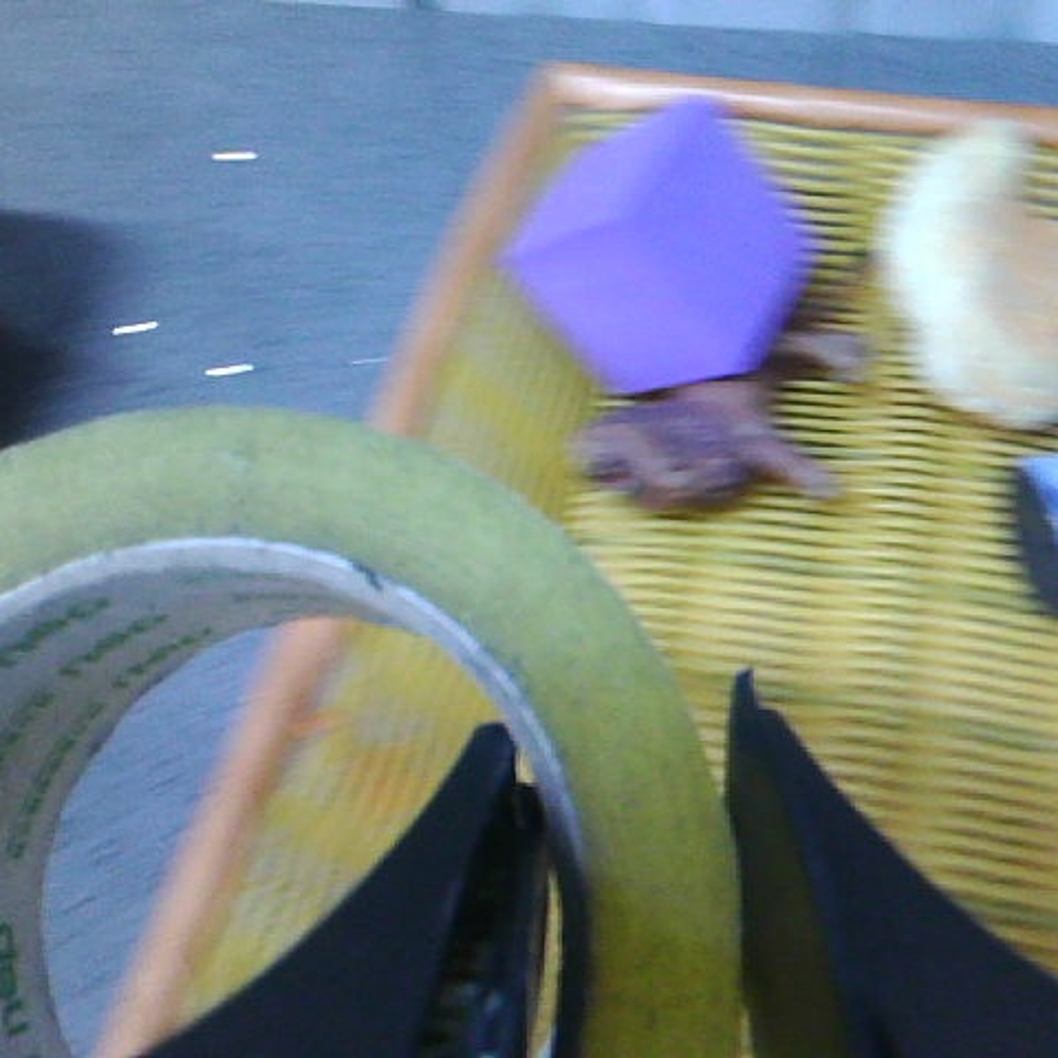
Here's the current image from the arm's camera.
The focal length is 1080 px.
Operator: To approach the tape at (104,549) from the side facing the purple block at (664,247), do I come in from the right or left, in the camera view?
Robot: right
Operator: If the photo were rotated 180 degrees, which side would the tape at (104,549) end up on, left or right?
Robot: right
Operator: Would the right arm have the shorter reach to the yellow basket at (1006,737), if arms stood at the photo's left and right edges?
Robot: yes
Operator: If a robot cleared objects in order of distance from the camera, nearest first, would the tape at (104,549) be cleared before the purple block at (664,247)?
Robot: yes
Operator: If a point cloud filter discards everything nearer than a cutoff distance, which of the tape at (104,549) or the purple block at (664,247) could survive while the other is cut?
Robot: the purple block
